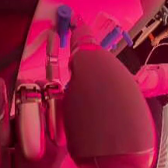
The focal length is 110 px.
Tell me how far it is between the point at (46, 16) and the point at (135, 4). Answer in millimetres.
Around 231mm.

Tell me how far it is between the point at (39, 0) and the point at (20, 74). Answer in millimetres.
Around 108mm.

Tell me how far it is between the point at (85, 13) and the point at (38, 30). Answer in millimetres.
Around 67mm.

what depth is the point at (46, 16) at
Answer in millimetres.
Around 92mm.

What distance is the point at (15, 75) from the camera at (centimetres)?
Around 14.0cm.

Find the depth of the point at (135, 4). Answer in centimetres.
Around 21.4cm.

